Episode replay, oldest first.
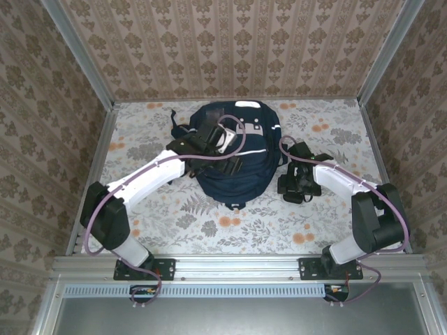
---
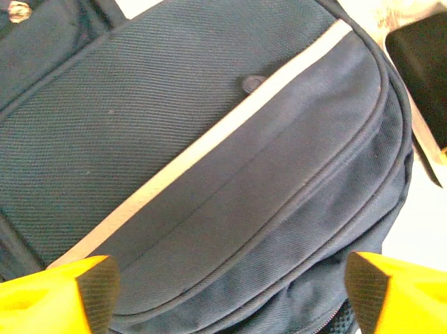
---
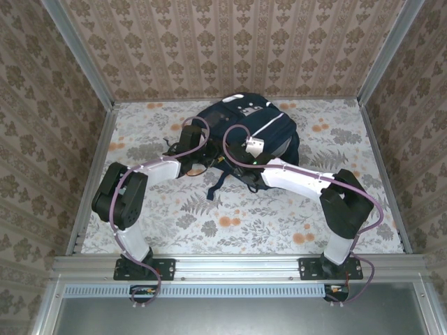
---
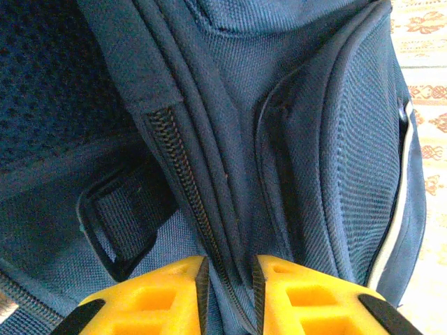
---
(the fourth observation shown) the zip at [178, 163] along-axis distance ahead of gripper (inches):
0.3
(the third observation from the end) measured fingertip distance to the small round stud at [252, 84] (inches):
4.4
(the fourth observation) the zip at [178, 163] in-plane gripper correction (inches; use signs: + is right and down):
[-0.7, -1.4]
